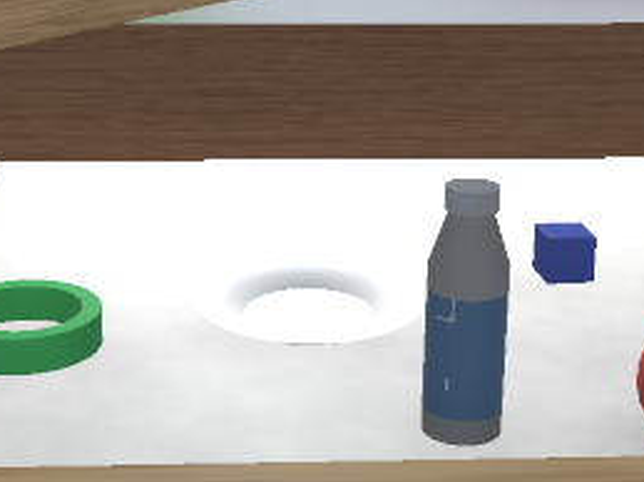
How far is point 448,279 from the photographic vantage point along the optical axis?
82.1cm

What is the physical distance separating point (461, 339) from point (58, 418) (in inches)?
9.28

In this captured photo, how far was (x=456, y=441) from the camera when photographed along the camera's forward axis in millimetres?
849

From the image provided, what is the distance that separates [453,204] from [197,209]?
452mm

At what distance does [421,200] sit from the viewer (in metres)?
1.269

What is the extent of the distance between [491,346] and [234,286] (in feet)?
0.853

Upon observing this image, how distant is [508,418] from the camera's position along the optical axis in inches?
34.79

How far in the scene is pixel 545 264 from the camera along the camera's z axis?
1088 mm

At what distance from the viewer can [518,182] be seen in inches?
51.98

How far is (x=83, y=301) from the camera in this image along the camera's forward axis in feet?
3.204

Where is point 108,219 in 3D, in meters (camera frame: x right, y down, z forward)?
(-0.170, -0.017, 1.206)

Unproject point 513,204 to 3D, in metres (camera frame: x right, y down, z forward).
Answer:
(0.158, -0.030, 1.261)

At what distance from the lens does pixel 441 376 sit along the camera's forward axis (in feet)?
2.759

